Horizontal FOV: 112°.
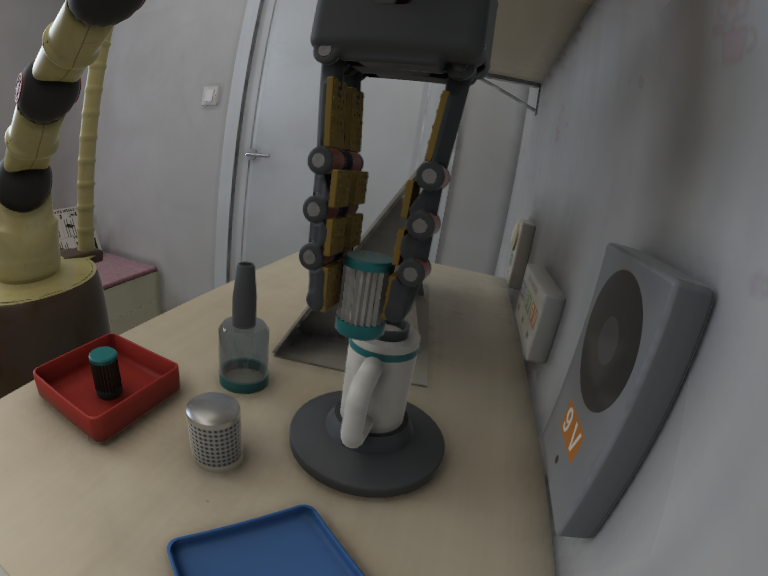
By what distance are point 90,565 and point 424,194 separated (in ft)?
1.01

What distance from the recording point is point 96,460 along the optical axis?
24.2 centimetres

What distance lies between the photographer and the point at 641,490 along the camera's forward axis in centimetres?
16.1

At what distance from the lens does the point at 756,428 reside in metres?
0.09

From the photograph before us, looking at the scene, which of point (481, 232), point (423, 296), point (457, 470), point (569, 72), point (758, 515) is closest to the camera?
point (758, 515)

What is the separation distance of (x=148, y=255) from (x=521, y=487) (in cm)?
197.0

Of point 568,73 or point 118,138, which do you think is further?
point 118,138

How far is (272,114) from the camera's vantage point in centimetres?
141.6

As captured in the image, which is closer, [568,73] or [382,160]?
[568,73]

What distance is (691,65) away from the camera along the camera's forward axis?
0.17m

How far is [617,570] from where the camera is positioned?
148 mm

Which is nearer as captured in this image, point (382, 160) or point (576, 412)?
point (576, 412)

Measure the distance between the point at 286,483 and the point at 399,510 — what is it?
9.1 cm

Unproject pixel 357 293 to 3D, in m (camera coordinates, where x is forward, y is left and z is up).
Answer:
(0.216, 0.015, -0.003)

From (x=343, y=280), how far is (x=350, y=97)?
0.346 feet

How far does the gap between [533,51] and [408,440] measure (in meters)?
0.76

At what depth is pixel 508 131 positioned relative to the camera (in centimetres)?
123.3

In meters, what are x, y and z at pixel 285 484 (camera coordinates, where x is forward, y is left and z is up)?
(0.278, 0.078, -0.155)

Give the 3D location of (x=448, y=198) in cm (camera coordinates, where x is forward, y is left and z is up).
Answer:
(134.6, -22.6, 31.4)

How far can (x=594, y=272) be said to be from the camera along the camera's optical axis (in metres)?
0.33

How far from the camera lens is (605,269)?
0.24 metres

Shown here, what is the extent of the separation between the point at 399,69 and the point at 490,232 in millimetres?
1218

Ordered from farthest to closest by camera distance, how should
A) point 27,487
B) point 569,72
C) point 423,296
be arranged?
1. point 423,296
2. point 569,72
3. point 27,487
